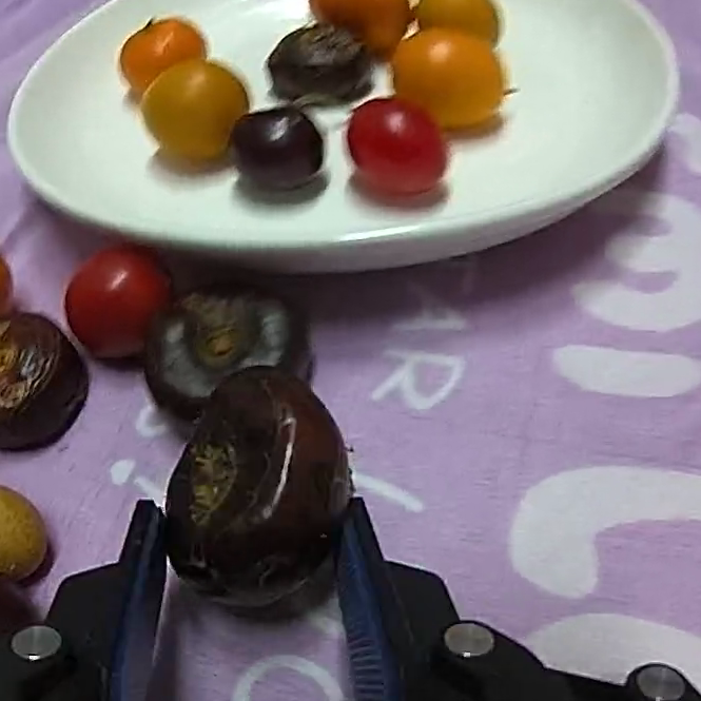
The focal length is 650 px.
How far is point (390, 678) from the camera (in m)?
0.073
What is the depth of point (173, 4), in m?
0.292
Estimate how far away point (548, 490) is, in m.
0.133
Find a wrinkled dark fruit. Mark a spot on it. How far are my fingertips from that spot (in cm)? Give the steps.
Where the fingertips would meet: at (260, 535), depth ≈ 12.9 cm
Wrinkled dark fruit: at (260, 487), depth ≈ 10.3 cm
Ahead = object depth - fingertip depth = 10.3 - 12.9 = -2.6 cm
Right of the fingertips ≈ 0.0 cm
Down from the fingertips ≈ -1.5 cm
Total distance = √(ahead² + right² + down²) = √((-2.6)² + 0.0² + (-1.5)²) = 3.0 cm
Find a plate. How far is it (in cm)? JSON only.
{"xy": [594, 78], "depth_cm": 20.7}
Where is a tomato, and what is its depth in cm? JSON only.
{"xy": [114, 297], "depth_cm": 16.3}
